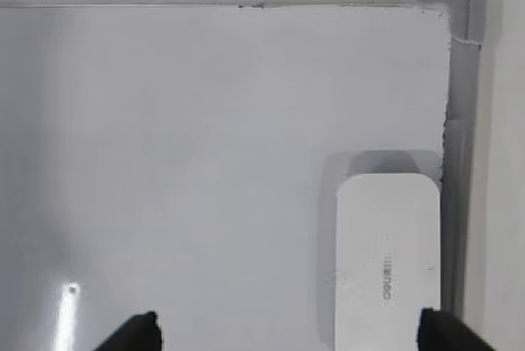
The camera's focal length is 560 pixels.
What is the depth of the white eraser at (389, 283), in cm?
33.4
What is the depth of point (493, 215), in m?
0.354
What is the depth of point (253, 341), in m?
0.372
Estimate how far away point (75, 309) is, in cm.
39.9
